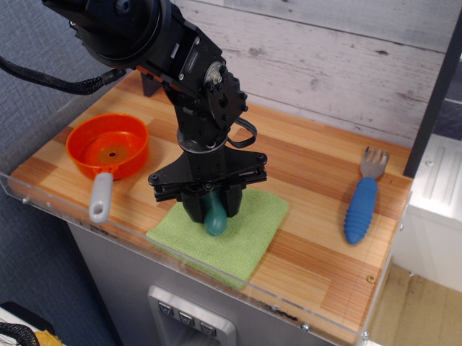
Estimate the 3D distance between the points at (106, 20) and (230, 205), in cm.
24.2
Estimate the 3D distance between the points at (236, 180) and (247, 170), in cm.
1.7
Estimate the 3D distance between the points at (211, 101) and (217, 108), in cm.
1.2
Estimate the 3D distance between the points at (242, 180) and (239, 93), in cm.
9.3
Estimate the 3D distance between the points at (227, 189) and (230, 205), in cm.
2.2
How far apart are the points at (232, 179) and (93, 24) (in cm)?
21.2
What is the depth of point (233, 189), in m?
0.38
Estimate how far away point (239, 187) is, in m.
0.38
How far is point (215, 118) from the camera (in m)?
0.30
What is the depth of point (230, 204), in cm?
40.2
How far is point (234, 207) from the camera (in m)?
0.41
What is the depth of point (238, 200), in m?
0.40
